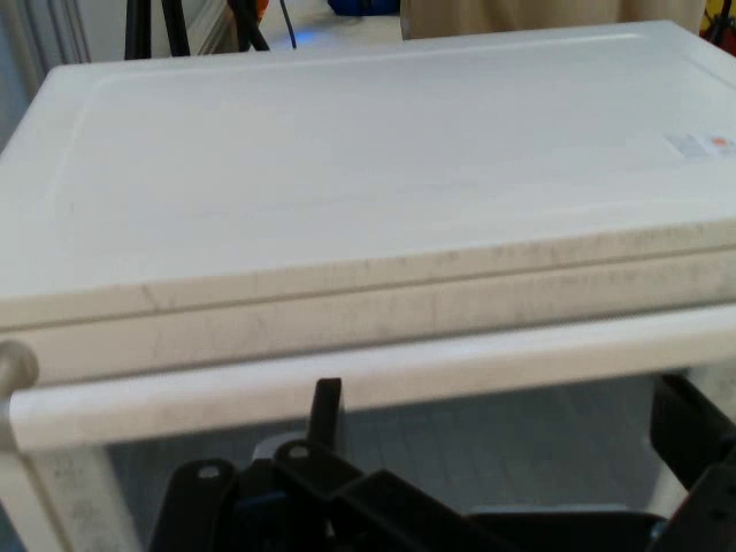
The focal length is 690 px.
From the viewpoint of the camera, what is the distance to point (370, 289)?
0.280m

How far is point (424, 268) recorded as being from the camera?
0.917 ft

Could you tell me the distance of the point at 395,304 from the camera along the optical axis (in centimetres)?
28.5

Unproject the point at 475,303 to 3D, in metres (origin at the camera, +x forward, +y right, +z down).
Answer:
(0.290, 0.045, 0.012)

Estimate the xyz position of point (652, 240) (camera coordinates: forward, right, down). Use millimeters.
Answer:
(288, 117, -14)

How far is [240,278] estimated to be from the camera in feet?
0.886

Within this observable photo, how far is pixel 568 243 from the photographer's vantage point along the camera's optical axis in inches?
11.15

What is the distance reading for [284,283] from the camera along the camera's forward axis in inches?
10.76

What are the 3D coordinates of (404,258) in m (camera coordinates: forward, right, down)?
(0.277, 0.014, -0.007)

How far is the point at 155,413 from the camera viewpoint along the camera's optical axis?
0.258 meters

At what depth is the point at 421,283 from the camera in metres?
0.282

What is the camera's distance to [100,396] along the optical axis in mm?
257

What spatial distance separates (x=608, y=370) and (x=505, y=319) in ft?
0.150

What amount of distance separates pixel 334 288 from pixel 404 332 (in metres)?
0.038
